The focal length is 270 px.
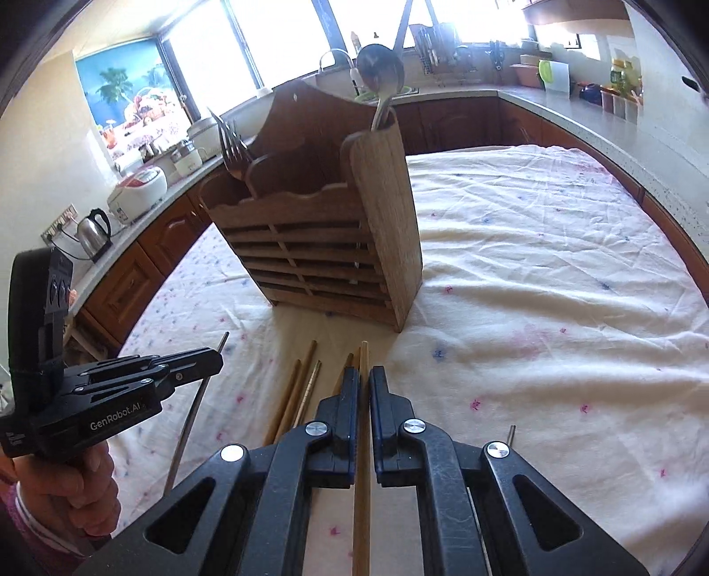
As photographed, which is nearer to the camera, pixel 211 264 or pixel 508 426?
pixel 508 426

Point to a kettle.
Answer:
(94, 230)

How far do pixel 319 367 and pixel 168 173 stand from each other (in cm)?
188.1

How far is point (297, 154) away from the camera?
0.548 ft

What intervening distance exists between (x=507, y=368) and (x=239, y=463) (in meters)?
0.163

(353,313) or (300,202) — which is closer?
(300,202)

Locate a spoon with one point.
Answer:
(381, 66)

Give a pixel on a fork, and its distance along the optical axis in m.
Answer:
(230, 142), 0.191 m

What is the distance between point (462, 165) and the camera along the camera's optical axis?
366mm

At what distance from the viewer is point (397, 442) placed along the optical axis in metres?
0.072

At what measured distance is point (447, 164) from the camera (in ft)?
1.243

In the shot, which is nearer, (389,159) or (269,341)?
(389,159)

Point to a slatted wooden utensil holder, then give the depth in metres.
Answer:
(328,239), 0.160 metres

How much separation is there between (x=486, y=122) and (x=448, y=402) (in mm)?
1229

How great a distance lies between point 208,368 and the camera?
16.9cm

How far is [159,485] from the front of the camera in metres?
0.152

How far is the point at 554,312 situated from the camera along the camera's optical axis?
0.169 metres

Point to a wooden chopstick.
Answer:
(364, 352)

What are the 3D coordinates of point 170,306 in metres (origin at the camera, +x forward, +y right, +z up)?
(0.340, -0.285, -0.004)

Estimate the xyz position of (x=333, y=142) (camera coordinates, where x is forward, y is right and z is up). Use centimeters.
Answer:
(16.8, -1.9, 11.4)

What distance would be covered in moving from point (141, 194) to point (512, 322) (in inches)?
54.89

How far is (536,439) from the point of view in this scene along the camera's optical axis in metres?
0.121
